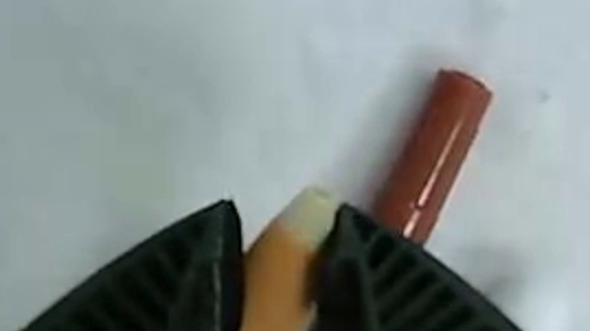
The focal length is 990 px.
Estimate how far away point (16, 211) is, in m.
0.185
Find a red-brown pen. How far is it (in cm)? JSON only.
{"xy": [441, 134], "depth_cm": 16.8}
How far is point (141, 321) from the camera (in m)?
0.110
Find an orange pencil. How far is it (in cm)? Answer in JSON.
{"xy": [266, 303], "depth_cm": 13.5}
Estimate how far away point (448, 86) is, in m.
0.168
